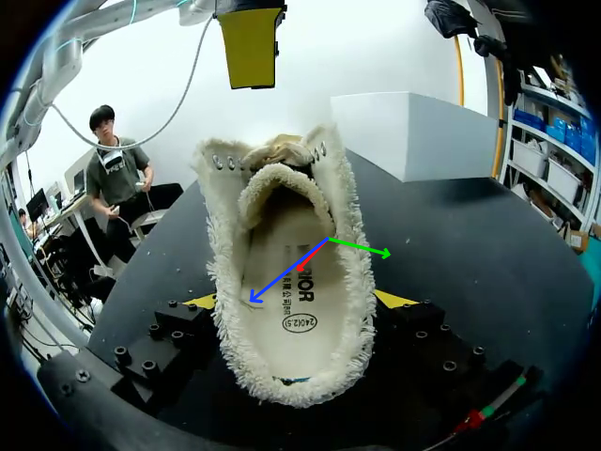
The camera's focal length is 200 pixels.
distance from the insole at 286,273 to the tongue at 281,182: 0.05 m.
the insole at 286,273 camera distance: 0.11 m.
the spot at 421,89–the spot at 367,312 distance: 1.87 m.
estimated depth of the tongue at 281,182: 0.11 m.
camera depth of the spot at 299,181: 0.11 m.
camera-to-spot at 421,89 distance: 1.16 m.
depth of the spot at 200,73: 1.04 m.
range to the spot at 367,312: 0.08 m.
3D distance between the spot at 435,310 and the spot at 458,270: 0.09 m.
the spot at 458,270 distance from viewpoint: 0.12 m.
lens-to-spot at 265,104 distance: 1.27 m.
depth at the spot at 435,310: 0.07 m.
